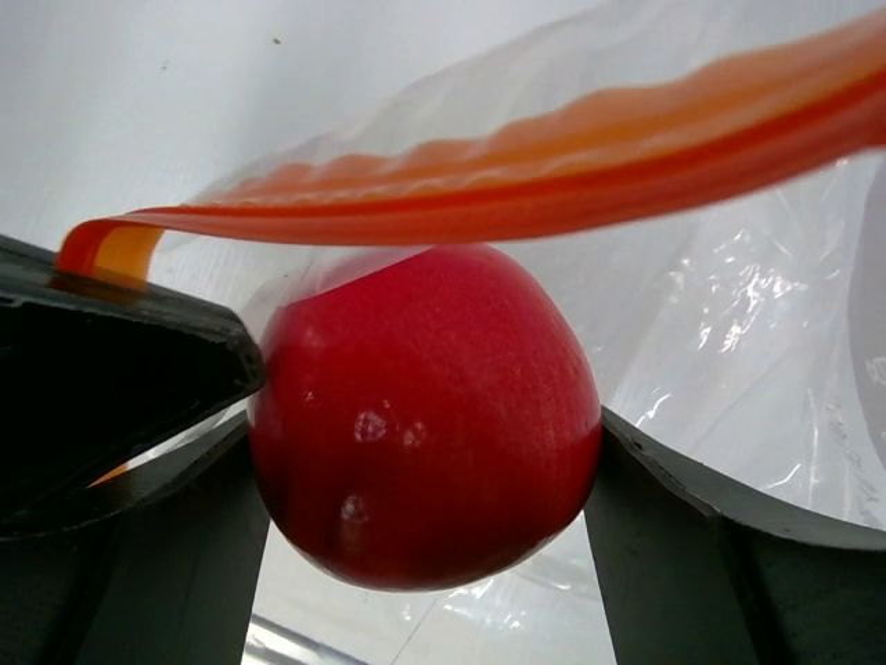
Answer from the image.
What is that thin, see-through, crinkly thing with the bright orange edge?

A clear plastic bag

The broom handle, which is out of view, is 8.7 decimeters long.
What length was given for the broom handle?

The broom handle is 8.7 decimeters long.

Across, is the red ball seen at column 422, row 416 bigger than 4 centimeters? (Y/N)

Y

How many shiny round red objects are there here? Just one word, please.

One

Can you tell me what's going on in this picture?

Black gripper fingers are around a shiny, round red object, with a clear plastic bag that has an orange-red strip along its edge and a pale surface behind.

